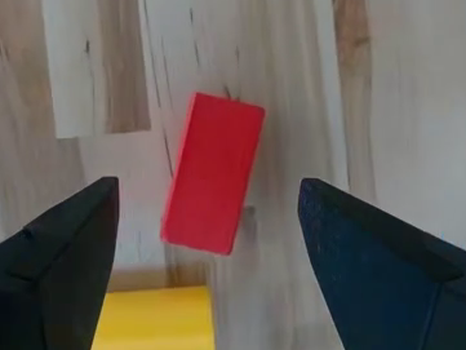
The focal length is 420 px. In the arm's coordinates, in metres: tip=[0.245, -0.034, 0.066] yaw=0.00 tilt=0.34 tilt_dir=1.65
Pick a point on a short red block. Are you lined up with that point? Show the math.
Short red block: at (213, 171)
Spot straight below the gripper: (209, 174)
Error right in the picture ≈ 0.002 m
Error up in the picture ≈ 0.001 m
Picture right, in the arm's axes = (cos(yaw), sin(yaw)) = (cos(0.00), sin(0.00)) = (1.000, 0.000)
Picture up, in the arm's axes = (-sin(yaw), cos(yaw)) = (0.000, 1.000)
Move = error right × picture right + error up × picture up = 0.002 × (1.000, 0.000) + 0.001 × (0.000, 1.000) = (0.002, 0.001) m
Target = tip + move = (0.245, -0.034) + (0.002, 0.001) = (0.247, -0.033) m
Length of the move = √(0.002² + 0.001²) = 0.002 m
Lined up (within 0.02 m)? 0.002 < 0.02, so yes
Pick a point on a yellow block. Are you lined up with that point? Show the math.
Yellow block: at (152, 323)
Spot straight below the gripper: (209, 174)
Error right in the picture ≈ -0.023 m
Error up in the picture ≈ -0.063 m
Picture right, in the arm's axes = (cos(yaw), sin(yaw)) = (cos(0.00), sin(0.00)) = (1.000, 0.000)
Picture up, in the arm's axes = (-sin(yaw), cos(yaw)) = (0.000, 1.000)
Move = error right × picture right + error up × picture up = -0.023 × (1.000, 0.000) + (-0.063) × (0.000, 1.000) = (-0.023, -0.063) m
Target = tip + move = (0.245, -0.034) + (-0.023, -0.063) = (0.222, -0.097) m
Length of the move = √((-0.023)² + (-0.063)²) = 0.067 m
Lined up (within 0.02 m)? 0.067 ≥ 0.02, so no
